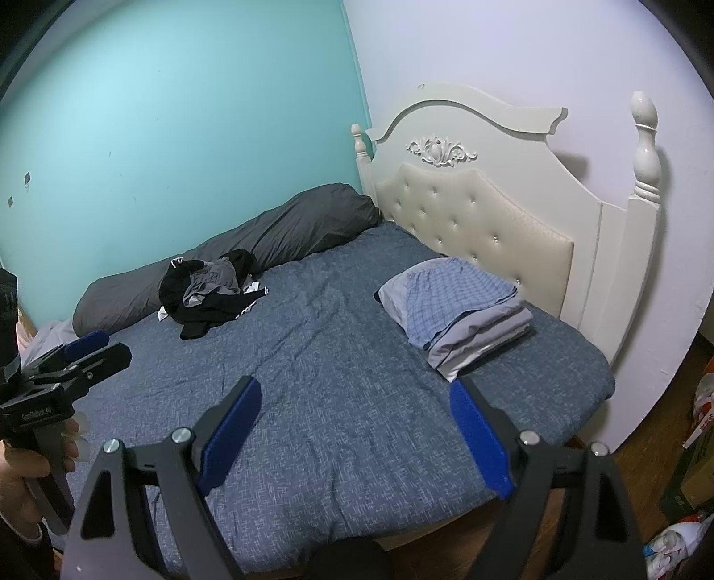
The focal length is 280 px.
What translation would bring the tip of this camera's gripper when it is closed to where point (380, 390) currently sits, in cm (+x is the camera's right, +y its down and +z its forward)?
(5.3, 14.6, 45.0)

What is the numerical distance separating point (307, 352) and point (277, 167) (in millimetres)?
1088

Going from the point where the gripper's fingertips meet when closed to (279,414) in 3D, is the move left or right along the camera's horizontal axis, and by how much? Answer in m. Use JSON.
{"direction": "left", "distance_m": 0.180}

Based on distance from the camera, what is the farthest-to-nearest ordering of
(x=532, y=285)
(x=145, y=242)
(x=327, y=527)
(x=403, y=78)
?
(x=145, y=242)
(x=403, y=78)
(x=532, y=285)
(x=327, y=527)

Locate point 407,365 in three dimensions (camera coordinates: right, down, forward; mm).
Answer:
(118, 135, 619)

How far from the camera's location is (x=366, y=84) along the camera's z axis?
1161 millimetres

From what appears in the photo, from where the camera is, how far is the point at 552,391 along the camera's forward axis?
1.400ft

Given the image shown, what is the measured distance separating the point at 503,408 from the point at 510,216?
492 millimetres

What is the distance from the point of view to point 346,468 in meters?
0.432

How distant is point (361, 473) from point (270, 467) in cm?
18.9

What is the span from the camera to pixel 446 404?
1.618 ft

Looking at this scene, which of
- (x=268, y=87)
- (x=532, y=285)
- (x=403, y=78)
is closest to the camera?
(x=532, y=285)

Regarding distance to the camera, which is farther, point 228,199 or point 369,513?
point 228,199

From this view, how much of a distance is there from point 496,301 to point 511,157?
383 mm

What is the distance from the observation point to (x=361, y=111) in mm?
1291

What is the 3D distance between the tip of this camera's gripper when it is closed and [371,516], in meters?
0.368

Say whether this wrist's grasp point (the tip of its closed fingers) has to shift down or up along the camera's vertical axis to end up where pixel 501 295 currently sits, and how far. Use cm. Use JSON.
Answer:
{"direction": "up", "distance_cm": 6.2}

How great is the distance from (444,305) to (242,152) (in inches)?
51.83

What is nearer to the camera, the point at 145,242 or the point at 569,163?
the point at 569,163

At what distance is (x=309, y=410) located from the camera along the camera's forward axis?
58.0cm

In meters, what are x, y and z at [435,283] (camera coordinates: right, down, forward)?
(0.200, -0.060, 0.666)

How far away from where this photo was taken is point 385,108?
3.680 feet

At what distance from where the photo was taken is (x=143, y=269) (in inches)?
46.14

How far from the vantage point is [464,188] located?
0.750m

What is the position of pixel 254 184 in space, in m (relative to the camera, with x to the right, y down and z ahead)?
(-0.551, -0.665, 1.313)

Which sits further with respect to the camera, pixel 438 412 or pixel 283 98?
pixel 283 98

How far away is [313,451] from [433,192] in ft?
2.962
